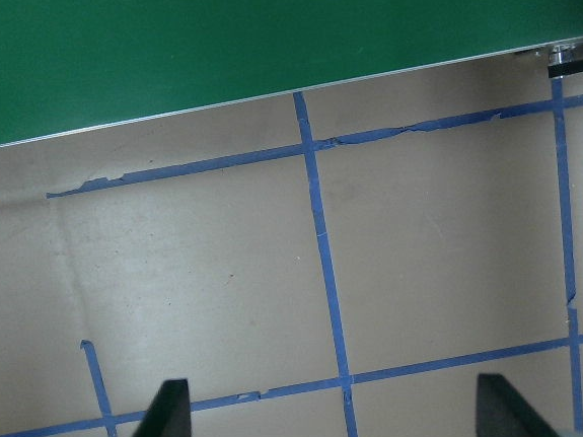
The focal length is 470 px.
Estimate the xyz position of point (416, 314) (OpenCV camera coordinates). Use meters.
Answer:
(0.125, 0.097, 0.472)

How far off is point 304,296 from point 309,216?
3.17 inches

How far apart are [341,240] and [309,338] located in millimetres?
104

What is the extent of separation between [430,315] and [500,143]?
181 mm

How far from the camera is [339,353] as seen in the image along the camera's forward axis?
18.80 inches

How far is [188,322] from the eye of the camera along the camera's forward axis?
0.47m

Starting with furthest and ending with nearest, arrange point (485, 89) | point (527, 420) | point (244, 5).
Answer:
point (485, 89) > point (244, 5) > point (527, 420)

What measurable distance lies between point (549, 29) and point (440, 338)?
0.29 metres

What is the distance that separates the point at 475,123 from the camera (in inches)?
17.33

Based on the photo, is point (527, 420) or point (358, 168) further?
point (358, 168)

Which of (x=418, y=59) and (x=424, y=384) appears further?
(x=424, y=384)

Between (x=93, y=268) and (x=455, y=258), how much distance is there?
35.3 centimetres

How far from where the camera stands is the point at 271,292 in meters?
0.47

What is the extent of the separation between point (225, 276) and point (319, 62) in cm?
22.1

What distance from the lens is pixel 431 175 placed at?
17.64 inches

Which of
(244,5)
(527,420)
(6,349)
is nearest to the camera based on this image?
(527,420)

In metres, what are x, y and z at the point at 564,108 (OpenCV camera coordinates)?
(0.256, -0.103, 0.440)

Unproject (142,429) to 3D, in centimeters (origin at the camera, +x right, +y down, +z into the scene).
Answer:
(-3.7, 5.2, 11.6)

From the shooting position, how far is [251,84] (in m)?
0.36

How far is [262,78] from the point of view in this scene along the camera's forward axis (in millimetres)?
359

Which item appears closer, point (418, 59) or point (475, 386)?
point (418, 59)

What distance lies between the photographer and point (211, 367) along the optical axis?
0.48 metres

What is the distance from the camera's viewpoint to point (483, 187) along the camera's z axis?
1.480 ft
